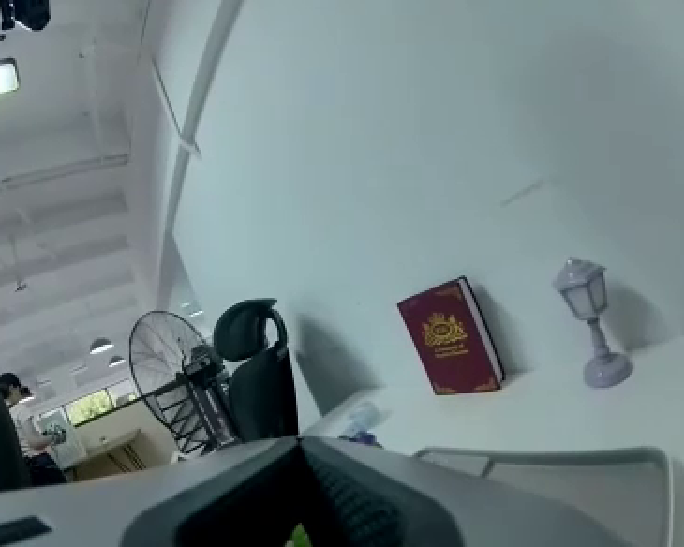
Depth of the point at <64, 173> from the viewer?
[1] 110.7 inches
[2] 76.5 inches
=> 2
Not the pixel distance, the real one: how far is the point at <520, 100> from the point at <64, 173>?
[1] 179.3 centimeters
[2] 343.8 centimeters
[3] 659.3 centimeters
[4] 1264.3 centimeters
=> 2
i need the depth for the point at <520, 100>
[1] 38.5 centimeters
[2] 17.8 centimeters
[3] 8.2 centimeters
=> 1
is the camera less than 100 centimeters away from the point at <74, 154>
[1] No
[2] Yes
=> 1
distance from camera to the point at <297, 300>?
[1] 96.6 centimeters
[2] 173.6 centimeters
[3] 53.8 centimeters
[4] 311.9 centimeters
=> 1
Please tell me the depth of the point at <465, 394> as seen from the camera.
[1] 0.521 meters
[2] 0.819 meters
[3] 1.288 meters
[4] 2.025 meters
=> 1
